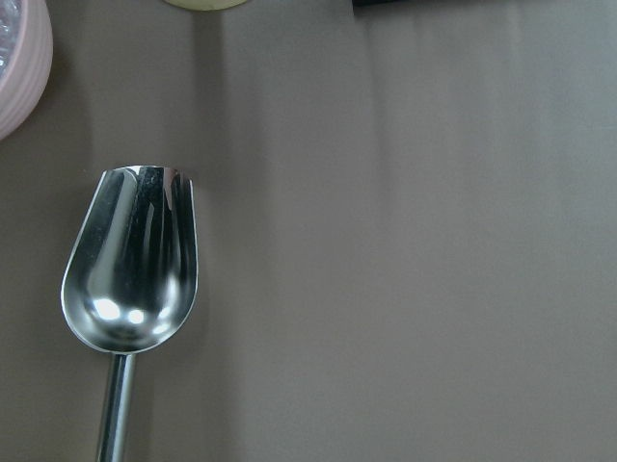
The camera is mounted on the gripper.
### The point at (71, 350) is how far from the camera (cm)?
Roughly 35.6 cm.

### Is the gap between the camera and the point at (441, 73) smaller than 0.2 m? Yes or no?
No

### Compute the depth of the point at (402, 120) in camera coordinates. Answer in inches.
I'd estimate 14.6 in.

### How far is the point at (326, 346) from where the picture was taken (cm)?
36.1 cm.

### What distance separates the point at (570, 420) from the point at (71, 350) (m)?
That's roughly 0.407 m.

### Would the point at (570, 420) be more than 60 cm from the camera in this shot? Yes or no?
No

